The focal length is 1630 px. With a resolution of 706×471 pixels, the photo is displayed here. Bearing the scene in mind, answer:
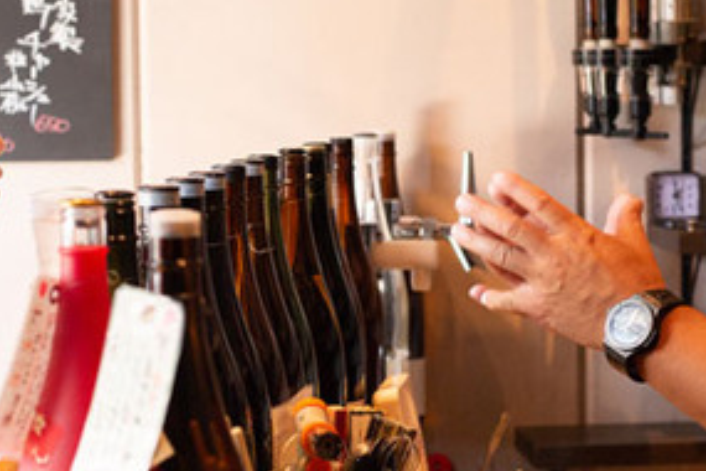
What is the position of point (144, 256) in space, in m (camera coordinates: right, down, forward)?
(-0.18, 0.02, 1.45)

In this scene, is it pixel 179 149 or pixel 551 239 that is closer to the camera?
pixel 551 239

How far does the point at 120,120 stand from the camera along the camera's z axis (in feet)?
10.6

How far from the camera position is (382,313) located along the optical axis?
2546 mm

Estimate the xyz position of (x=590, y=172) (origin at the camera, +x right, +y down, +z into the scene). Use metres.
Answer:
(0.46, -0.12, 3.16)

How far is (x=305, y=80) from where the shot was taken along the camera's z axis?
3.20 m

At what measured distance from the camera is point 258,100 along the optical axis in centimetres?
320

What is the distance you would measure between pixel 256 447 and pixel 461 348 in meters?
1.64

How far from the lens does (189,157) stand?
319cm

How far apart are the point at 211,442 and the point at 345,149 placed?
4.27 ft

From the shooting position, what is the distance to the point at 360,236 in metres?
2.45

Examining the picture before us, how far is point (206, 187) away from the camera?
57.6 inches

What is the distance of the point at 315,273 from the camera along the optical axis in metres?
2.15

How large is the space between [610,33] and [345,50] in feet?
1.84

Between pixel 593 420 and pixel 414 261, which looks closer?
pixel 414 261

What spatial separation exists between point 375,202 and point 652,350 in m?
1.09

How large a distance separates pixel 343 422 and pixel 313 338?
0.56m

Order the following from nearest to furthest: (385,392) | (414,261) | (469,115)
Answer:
(385,392), (414,261), (469,115)

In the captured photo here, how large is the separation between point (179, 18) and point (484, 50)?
60cm

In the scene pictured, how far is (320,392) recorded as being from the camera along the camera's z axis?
2.09 m

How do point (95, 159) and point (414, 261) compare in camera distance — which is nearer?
point (414, 261)

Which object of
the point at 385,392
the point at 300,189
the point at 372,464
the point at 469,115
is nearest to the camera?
the point at 372,464

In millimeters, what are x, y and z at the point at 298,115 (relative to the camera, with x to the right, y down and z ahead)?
(-106, -235, 3195)
